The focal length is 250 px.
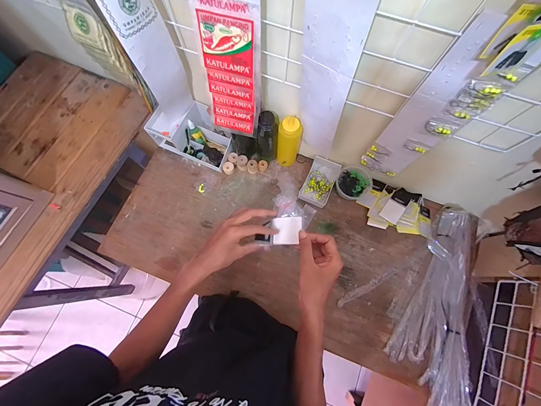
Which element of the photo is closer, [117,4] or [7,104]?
[117,4]

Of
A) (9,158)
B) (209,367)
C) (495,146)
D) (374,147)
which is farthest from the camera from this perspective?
(9,158)

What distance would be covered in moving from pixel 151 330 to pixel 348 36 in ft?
1.799

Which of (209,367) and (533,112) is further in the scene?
(533,112)

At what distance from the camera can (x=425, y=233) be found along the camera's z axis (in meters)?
0.685

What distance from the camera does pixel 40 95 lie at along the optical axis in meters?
0.748

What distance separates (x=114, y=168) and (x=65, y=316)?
110.7 centimetres

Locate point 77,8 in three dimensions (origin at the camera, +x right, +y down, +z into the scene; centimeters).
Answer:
(-41.6, -41.8, 53.2)

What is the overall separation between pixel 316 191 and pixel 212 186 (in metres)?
0.317

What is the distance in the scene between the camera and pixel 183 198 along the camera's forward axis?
738mm

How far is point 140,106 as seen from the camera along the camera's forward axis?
2.418 feet

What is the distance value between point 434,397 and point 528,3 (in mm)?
747

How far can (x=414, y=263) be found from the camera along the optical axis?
677 mm

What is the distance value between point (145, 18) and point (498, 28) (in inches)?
20.61

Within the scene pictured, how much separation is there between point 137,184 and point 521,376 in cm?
104.9

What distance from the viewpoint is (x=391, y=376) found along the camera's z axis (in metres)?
0.612

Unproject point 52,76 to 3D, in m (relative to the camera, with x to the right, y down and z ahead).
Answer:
(-0.668, -0.386, 0.756)

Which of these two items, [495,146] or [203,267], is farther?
[495,146]

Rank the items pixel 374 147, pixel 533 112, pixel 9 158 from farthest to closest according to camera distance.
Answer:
pixel 9 158 → pixel 374 147 → pixel 533 112

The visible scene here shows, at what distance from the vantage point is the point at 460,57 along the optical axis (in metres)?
0.338

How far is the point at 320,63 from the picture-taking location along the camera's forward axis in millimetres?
425

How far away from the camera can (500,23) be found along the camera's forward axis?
11.36 inches

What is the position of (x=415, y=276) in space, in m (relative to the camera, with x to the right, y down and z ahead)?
(0.393, 0.200, 0.669)
